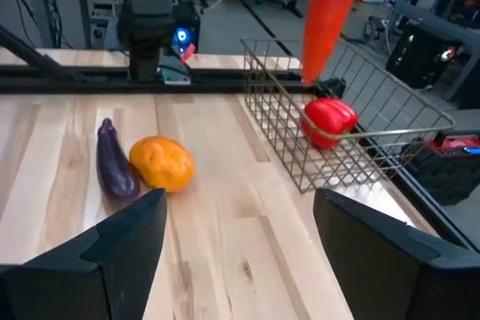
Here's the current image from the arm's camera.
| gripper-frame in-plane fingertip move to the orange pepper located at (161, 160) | 81 mm left / 77 mm down |
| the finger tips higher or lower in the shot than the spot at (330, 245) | higher |
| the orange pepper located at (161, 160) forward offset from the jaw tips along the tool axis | 237 mm |
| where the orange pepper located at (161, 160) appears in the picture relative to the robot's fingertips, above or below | above |
